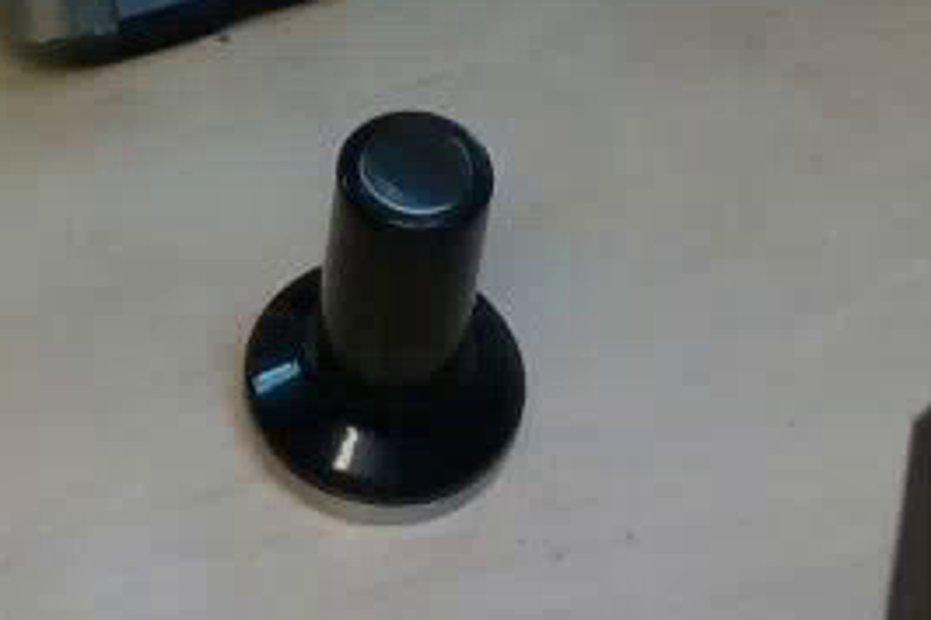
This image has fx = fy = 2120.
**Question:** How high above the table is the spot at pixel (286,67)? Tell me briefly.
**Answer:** Its height is 0 cm.

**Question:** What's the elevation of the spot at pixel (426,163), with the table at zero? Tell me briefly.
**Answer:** It's 7 cm up.

